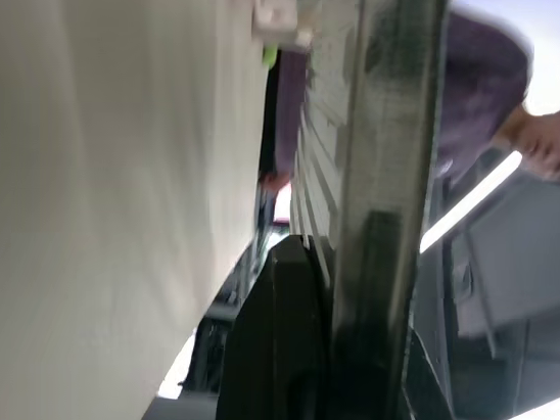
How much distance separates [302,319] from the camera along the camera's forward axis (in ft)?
0.205

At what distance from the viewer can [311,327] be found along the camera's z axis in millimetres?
62

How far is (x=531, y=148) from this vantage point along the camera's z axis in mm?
897

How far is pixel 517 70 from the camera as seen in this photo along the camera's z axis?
2.799 feet

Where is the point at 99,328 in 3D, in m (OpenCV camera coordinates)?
(-0.068, 0.045, 0.149)

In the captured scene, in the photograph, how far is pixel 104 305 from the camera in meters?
0.150

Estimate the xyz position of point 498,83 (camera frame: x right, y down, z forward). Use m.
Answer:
(0.460, -0.268, 0.856)

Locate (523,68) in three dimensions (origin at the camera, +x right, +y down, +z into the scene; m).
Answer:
(0.515, -0.299, 0.856)

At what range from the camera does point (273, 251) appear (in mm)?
77

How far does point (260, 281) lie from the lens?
72 millimetres

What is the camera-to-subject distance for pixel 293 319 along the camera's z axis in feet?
0.205

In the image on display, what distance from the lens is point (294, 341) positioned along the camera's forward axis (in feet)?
0.198
